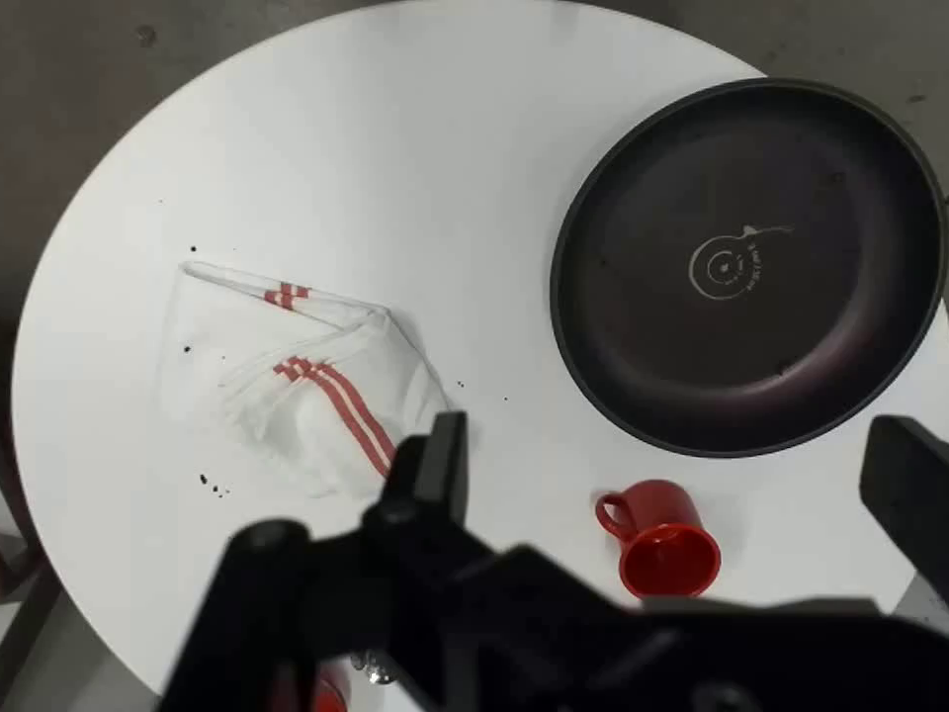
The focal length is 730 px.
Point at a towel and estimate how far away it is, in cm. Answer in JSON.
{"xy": [291, 359], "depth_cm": 62.0}
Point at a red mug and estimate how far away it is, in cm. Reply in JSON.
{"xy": [668, 562], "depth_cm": 70.8}
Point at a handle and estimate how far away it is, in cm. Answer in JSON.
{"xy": [611, 500], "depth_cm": 70.7}
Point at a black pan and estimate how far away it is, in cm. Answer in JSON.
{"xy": [760, 230], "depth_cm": 60.9}
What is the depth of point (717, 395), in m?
0.665
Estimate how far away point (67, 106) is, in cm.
127.9
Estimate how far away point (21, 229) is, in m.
1.368
